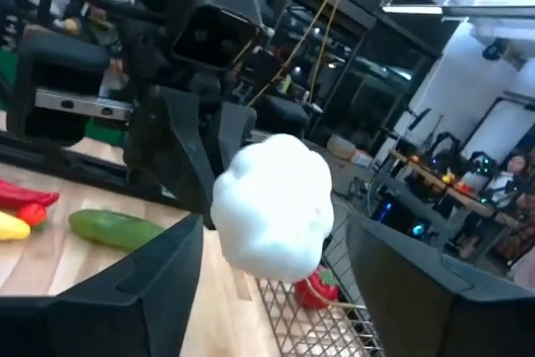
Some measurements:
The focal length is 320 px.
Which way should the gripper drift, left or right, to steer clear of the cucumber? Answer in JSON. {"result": "right"}
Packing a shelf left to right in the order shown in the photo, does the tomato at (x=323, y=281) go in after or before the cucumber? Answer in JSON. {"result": "after"}
